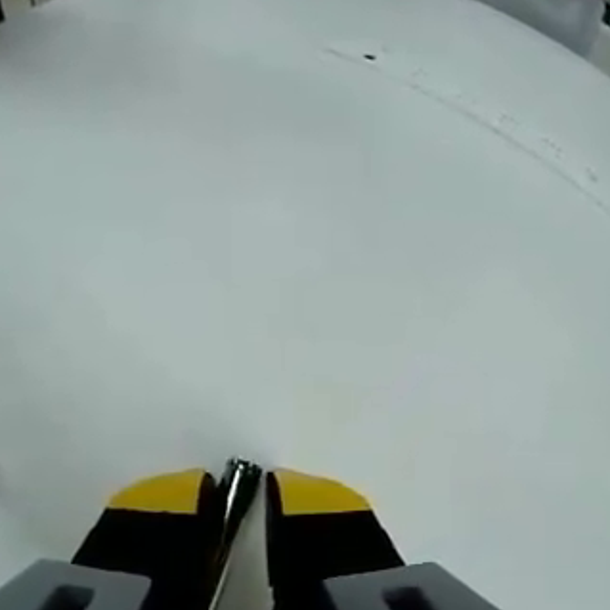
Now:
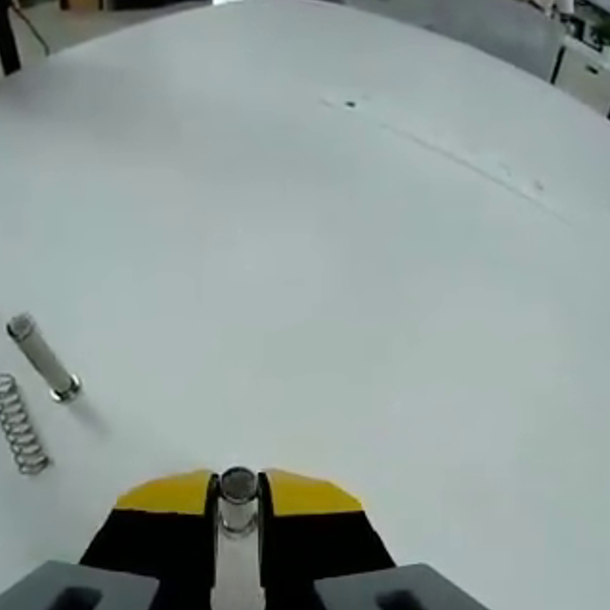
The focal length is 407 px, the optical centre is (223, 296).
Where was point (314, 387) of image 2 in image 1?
[284, 453]
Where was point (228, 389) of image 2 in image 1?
[161, 447]
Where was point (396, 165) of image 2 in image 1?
[422, 131]
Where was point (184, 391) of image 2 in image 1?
[102, 444]
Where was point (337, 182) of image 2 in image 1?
[345, 148]
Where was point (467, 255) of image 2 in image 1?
[510, 257]
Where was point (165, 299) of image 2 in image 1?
[93, 306]
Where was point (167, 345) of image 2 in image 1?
[87, 374]
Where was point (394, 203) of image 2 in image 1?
[419, 180]
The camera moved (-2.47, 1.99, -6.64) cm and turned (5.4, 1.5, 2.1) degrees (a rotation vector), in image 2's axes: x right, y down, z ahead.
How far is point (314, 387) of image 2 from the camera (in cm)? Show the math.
In image 1: (284, 453)
Lens distortion: too large to triangulate
Estimated depth ≈ 18.9 cm
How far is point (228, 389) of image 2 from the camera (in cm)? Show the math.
In image 1: (161, 447)
Lens distortion: too large to triangulate
Estimated depth ≈ 19.0 cm
